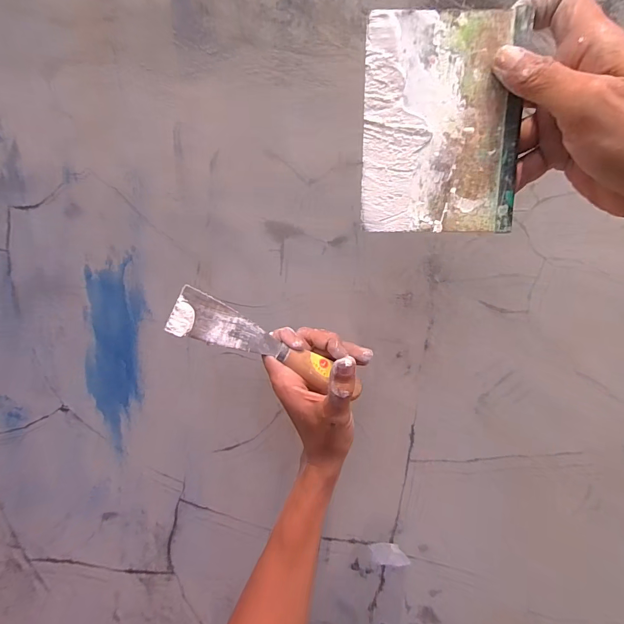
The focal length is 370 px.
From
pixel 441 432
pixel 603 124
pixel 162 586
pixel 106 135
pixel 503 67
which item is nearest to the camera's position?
pixel 603 124

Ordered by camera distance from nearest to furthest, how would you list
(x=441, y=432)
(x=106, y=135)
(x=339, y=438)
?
(x=339, y=438) < (x=106, y=135) < (x=441, y=432)

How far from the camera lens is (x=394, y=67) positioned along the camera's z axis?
0.678 feet

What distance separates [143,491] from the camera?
482mm

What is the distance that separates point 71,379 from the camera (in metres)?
0.43

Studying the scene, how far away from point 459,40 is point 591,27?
0.201 feet

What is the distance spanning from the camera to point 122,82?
0.32m

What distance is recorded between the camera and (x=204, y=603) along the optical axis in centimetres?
54.7

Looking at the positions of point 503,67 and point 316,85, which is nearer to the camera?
point 503,67

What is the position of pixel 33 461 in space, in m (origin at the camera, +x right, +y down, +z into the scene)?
(-0.373, 0.200, 0.497)

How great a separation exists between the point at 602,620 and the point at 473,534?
0.681 ft

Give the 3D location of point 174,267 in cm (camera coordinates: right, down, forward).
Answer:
(-13.9, -4.5, 37.6)

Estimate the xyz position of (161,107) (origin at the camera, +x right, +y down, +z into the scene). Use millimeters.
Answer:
(-130, -177, 321)

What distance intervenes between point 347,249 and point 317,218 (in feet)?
0.13

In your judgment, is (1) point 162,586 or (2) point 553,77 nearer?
(2) point 553,77

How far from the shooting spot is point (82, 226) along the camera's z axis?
0.37m

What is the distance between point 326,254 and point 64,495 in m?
0.49

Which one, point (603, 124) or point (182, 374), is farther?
point (182, 374)

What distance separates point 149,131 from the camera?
1.082 feet

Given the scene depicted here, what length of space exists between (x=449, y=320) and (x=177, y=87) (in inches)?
12.55

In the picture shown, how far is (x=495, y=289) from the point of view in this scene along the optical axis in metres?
0.34

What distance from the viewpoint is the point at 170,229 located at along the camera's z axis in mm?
365

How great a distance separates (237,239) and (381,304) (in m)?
0.15
